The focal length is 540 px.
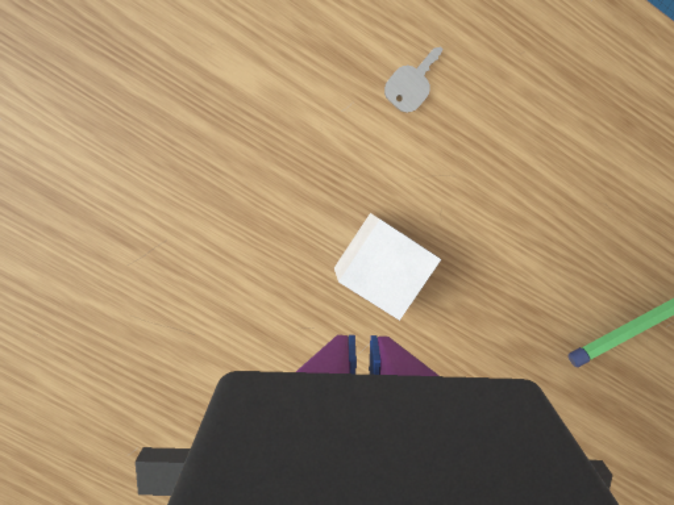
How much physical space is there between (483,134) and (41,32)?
25.4cm

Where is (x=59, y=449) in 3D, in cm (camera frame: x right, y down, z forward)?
(-17.0, 12.1, 33.0)

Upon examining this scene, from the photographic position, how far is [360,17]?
0.995ft

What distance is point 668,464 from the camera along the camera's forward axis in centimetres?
36.0

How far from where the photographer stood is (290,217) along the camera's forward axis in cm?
31.8

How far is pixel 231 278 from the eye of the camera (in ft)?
1.054

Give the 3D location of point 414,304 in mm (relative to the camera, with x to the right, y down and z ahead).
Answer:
(47, 32, 331)

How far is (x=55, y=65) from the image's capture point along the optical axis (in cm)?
29.6

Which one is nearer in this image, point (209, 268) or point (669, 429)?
point (209, 268)

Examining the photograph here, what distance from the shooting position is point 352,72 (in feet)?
1.009

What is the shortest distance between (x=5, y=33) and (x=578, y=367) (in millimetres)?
390

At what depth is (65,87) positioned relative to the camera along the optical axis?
0.299m

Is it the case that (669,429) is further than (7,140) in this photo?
Yes

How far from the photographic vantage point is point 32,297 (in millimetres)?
315

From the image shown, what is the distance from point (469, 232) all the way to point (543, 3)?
0.450ft

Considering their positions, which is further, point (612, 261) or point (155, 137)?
point (612, 261)

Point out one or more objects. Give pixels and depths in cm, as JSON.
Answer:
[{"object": "pencil", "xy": [622, 334], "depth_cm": 33.3}, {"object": "cube", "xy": [385, 266], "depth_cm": 28.6}, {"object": "key", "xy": [411, 84], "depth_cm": 30.8}]

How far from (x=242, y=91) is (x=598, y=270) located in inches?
9.50
